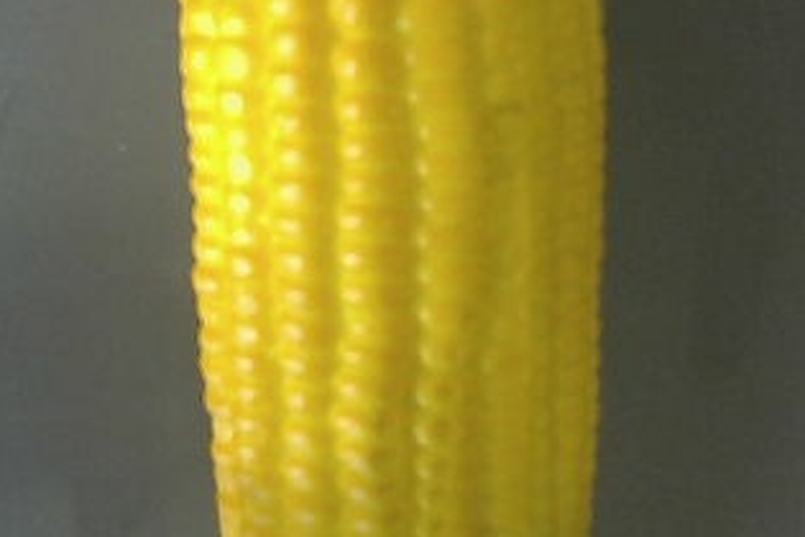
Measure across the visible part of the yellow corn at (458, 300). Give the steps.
Real size: about 4.7 cm
Edge pixels: (201, 310), (597, 296)
Apparent size = sqrt((597 - 201)^2 + (310 - 296)^2) = 396 px
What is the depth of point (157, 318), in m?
0.17
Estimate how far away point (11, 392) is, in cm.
17.5
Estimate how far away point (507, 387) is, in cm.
13.2
